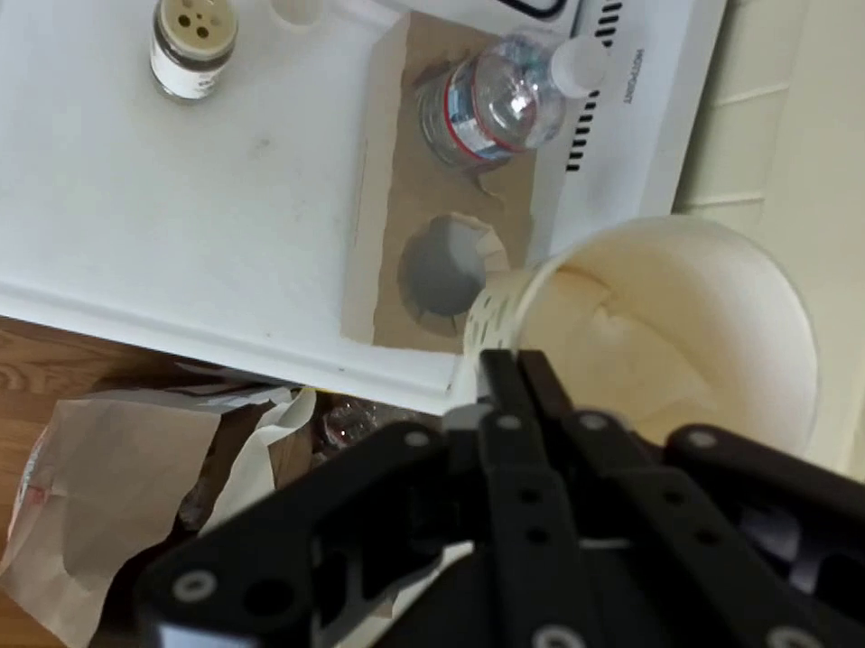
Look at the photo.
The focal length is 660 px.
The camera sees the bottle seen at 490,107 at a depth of 367 millimetres.
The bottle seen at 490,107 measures 61 millimetres across.
